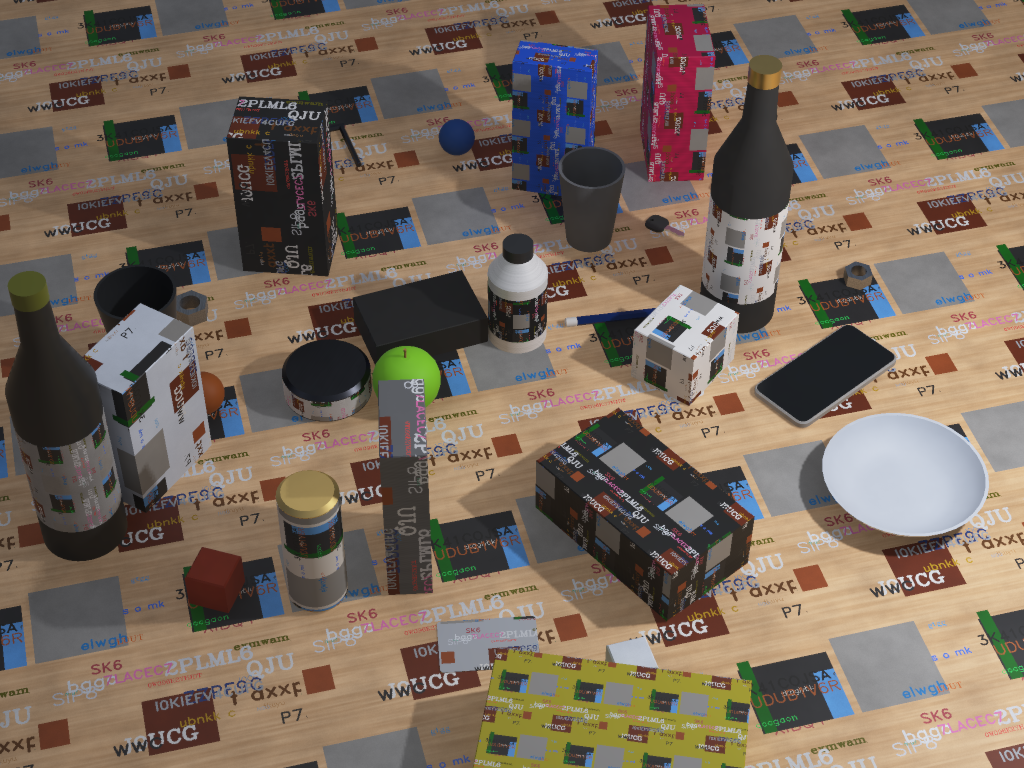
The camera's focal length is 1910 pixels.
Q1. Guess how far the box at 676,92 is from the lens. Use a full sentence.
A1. The scene depth at the box at 676,92 is 200 cm.

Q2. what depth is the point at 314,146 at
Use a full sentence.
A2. The picture puts the point at 314,146 at a depth of 185 cm.

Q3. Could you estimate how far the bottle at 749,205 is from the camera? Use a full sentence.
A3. The z-distance from the camera to the bottle at 749,205 is 180 cm.

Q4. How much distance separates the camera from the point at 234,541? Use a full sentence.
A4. The point at 234,541 is at a depth of 173 cm.

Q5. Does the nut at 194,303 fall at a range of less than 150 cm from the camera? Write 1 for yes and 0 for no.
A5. 0

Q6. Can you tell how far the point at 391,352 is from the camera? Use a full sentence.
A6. Along the camera's viewing axis, the point at 391,352 is 182 cm out.

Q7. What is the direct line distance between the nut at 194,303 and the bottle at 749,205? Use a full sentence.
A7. Going straight from the nut at 194,303 to the bottle at 749,205 covers 57 cm.

